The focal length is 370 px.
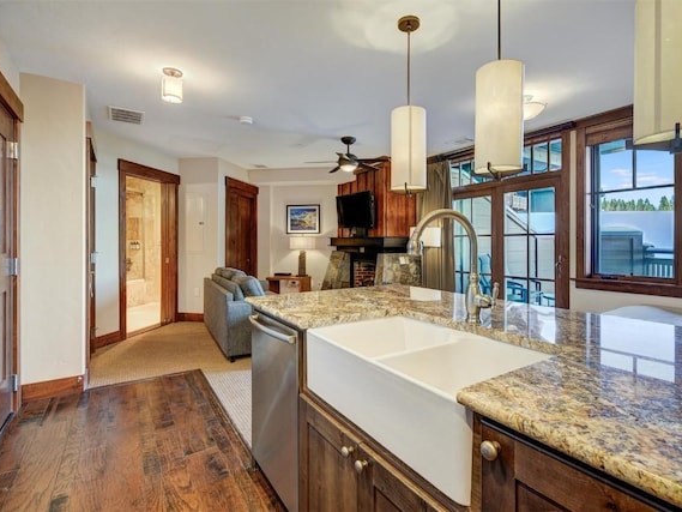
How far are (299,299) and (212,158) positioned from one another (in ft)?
14.9

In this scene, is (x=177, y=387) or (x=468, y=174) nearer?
(x=177, y=387)

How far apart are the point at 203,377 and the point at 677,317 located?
3999mm

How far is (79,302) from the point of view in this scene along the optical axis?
3070 mm

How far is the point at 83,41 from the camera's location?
2467mm

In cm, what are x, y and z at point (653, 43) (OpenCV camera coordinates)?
(92, -62, 106)

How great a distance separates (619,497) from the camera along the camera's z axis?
0.53 meters

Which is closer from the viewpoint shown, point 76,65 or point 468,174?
point 76,65

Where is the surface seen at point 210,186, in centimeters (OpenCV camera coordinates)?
(-199, -106, 579)

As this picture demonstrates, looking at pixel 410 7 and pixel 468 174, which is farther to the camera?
pixel 468 174

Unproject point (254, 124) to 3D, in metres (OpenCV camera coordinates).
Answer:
(-0.94, -1.45, 4.14)

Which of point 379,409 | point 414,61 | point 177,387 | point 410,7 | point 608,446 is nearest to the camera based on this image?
point 608,446

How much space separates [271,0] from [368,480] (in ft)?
7.46

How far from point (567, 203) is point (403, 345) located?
3329 mm

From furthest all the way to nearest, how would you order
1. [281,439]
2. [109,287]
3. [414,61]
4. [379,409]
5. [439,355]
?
[109,287]
[414,61]
[281,439]
[439,355]
[379,409]

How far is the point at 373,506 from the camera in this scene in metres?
1.04

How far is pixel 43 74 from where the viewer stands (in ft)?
9.51

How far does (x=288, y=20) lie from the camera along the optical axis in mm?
2208

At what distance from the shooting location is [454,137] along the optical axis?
4.57 metres

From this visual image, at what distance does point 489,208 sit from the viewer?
496 centimetres

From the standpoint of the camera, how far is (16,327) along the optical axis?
275cm

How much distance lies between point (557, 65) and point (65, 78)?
3.73m

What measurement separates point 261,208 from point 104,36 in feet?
15.3
